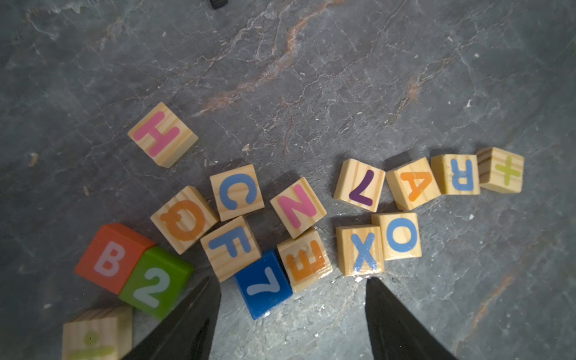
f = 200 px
Would the gripper still be short of the block @ (160, 134) after advancing 10 centimeters in the direction it points?
[A] Yes [B] No
Answer: [B]
For the block @ (160, 134), what's the left/right correction for the gripper?
[A] right 8.6 centimeters [B] left 8.6 centimeters
Answer: [B]
how far to the cube @ (187, 216) from gripper tips in each direction
[A] right 6.6 centimeters; up 0.7 centimeters; forward 4.2 centimeters [B] left 6.6 centimeters; up 0.7 centimeters; forward 4.2 centimeters
Answer: [B]
Relative to my fingertips, how far to the side is the yellow plus @ (507, 169)?
[A] right 17.7 centimeters [B] left 17.7 centimeters
Answer: [A]
